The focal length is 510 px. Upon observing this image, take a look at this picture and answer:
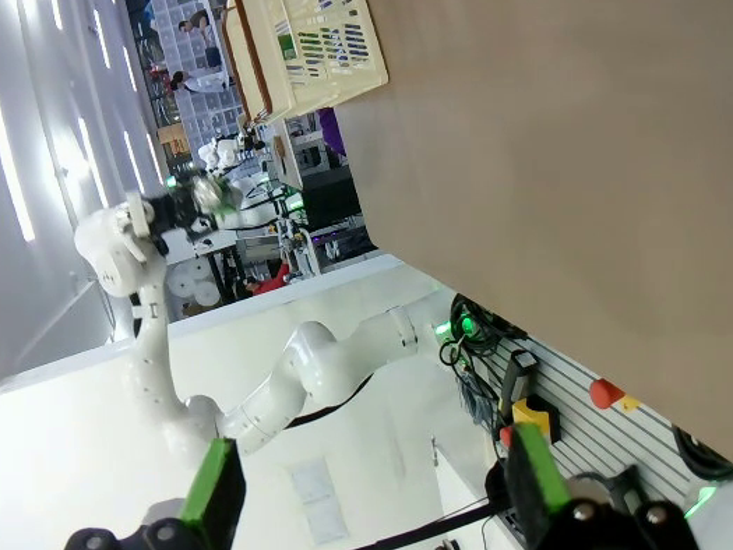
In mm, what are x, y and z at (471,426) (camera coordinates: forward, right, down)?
(1301, 287, 408)

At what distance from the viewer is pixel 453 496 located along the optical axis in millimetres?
1252

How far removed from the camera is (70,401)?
172.7cm

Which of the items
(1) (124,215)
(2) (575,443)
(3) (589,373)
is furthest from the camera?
(1) (124,215)

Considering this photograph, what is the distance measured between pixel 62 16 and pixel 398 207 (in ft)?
16.77

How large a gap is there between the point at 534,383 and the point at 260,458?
155.3 centimetres

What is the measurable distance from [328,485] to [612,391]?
1990 millimetres

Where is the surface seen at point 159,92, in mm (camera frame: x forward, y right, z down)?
(6805, -3086, -2774)

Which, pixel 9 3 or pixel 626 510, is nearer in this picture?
pixel 626 510

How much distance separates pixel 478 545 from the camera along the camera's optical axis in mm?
1182

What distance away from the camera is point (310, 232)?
2878mm

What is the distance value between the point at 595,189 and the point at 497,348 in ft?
1.94

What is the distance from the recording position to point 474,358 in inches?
41.14

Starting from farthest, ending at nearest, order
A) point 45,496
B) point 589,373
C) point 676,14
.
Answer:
point 45,496 > point 589,373 > point 676,14

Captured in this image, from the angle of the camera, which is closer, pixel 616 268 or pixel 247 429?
pixel 616 268

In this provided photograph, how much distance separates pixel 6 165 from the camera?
2.54 meters

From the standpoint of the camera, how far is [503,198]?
57.8 cm

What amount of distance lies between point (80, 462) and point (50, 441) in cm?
15.6

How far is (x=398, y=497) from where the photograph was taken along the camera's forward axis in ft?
7.74

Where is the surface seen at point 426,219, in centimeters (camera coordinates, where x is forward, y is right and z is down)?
(83.5, 10.1, -9.2)

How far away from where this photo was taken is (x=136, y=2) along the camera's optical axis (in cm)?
666.6

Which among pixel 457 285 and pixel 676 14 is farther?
pixel 457 285

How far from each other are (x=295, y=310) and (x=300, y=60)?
1.31 m
